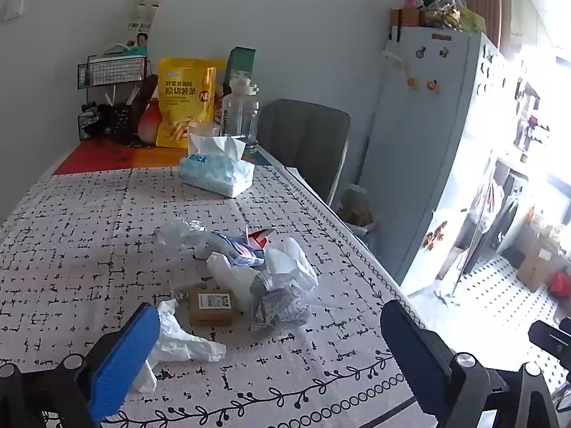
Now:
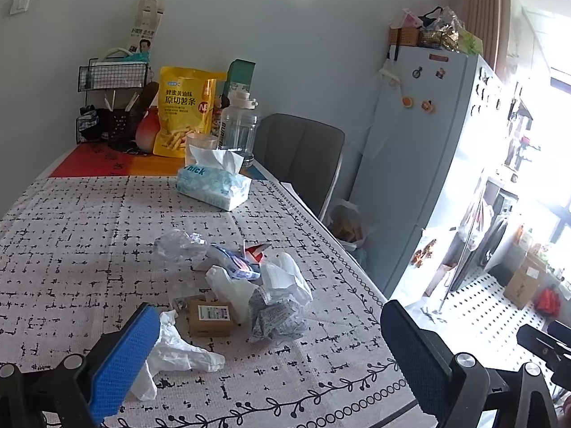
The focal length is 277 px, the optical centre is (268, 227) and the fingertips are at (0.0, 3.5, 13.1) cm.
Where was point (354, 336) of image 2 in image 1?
[361, 321]
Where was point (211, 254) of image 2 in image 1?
[211, 242]
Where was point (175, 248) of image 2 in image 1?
[175, 236]
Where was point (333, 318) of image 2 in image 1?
[340, 303]
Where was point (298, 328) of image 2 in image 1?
[301, 314]
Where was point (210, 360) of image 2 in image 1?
[210, 350]
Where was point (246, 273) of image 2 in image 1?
[248, 259]
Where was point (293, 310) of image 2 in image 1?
[295, 295]
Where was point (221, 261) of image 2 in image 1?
[222, 247]
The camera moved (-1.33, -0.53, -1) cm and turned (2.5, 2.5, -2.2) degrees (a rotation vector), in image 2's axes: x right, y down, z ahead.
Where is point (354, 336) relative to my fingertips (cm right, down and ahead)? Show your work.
Same point in image 1: (361, 321)
Lens distortion: too large to triangulate
Depth ≈ 32.5 cm
Right of the camera ≈ 11.0 cm
Down from the camera ≈ 14.1 cm
From the fingertips = (right, down, depth) - fingertips = (11.0, 14.1, 32.5) - (0.0, 3.5, 13.1) = (11.0, 10.6, 19.4) cm
Between the fingers? no
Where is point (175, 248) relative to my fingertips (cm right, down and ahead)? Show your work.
Same point in image 1: (175, 236)
Lens distortion: small
Corrected for the turn = (175, 236) rotated by (-2.5, -2.5, 2.2) degrees = (161, 244)
Shift in x = 161 - 175 = -14 px
Pixels from centre = 161 - 268 = -107 px
Depth = (focal length · move right - pixels from centre · move ahead) / shift = (277 · (-1.33) - (-107) · (-1)) / (-14) = (-368.41 - 107) / (-14) = -475.41 / (-14) = 34.0 cm
Right of the camera ≈ -11.9 cm
Down from the camera ≈ 2.7 cm
From the fingertips = (right, down, depth) - fingertips = (-11.9, 2.7, 34.0) - (0.0, 3.5, 13.1) = (-11.9, -0.8, 20.9) cm
Between the fingers? no
